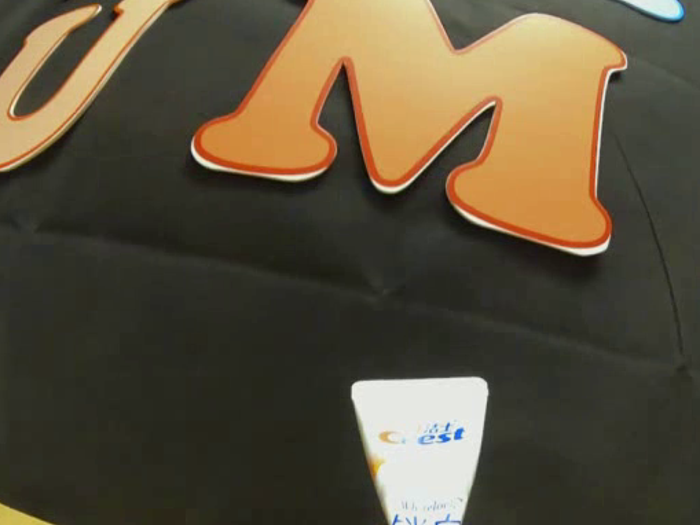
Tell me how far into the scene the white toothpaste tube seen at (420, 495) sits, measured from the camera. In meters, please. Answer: around 0.103 m
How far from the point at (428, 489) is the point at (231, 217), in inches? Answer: around 11.8 in
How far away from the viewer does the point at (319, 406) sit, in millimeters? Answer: around 334 mm
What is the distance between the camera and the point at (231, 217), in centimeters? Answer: around 35.4 cm
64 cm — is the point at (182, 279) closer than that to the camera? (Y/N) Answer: Y
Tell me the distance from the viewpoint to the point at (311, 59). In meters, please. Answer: around 0.380 m
